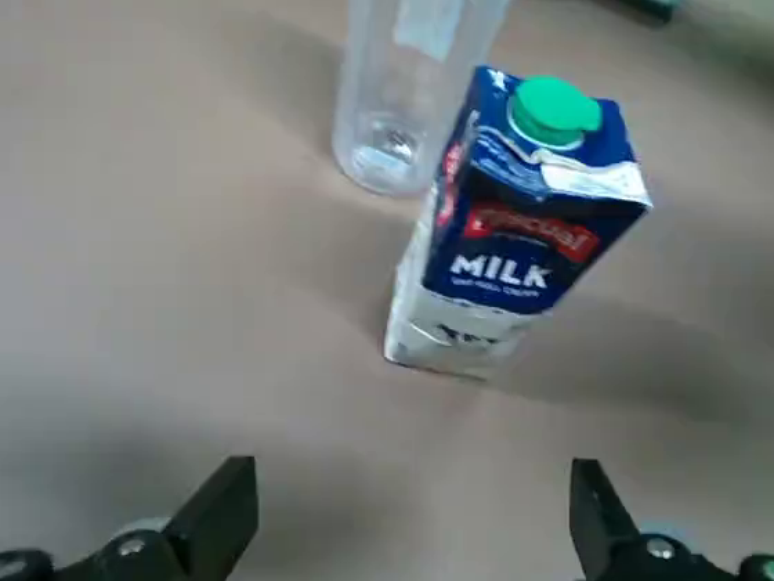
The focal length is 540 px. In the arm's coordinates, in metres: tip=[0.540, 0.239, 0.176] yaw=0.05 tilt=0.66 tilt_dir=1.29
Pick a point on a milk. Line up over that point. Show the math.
Milk: at (520, 223)
Going straight down, the gripper lands at: (360, 520)
Gap right in the picture ~ 0.039 m
Gap up in the picture ~ 0.094 m
Picture right, in the arm's axes = (cos(yaw), sin(yaw)) = (cos(0.05), sin(0.05)) = (0.999, 0.050)
Picture up, in the arm's axes = (-sin(yaw), cos(yaw)) = (-0.050, 0.999)
Move = gap right * picture right + gap up * picture up = 0.039 * (0.999, 0.050) + 0.094 * (-0.050, 0.999) = (0.034, 0.096) m
New position = tip + move = (0.540, 0.239) + (0.034, 0.096) = (0.574, 0.335) m
Length of the move = sqrt(0.034**2 + 0.096**2) = 0.102 m
Lined up before moving (within 0.02 m)? 0.102 >= 0.02, so no
